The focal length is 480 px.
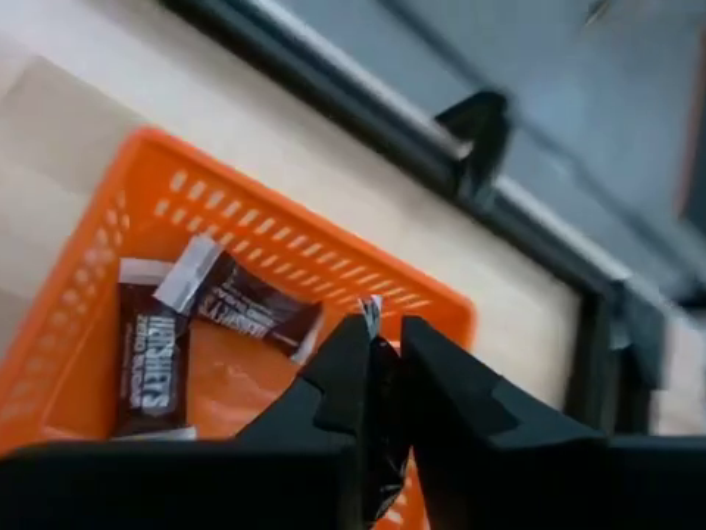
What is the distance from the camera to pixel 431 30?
1.52 meters

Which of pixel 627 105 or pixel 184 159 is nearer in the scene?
pixel 184 159

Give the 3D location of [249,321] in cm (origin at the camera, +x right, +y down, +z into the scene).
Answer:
(-4.2, 2.3, 19.3)

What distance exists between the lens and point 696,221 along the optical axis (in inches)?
85.32

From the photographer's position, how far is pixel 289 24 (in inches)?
9.22

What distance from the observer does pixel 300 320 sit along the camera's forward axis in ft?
0.67

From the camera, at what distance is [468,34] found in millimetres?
1613

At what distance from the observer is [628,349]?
0.33 metres

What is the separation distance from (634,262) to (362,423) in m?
2.11

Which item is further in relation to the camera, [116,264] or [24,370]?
[116,264]

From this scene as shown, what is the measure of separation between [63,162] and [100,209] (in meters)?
0.07

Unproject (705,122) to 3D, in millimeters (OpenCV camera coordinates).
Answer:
(1776, -714, 2393)

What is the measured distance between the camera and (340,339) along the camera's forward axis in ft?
0.30

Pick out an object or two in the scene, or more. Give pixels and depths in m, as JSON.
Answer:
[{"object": "orange tub", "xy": [105, 296], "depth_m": 0.182}]

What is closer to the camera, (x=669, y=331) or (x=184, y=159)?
(x=184, y=159)

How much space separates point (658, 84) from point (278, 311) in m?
2.64

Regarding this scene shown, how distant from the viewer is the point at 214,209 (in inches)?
7.09

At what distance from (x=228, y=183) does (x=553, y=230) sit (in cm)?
22.7
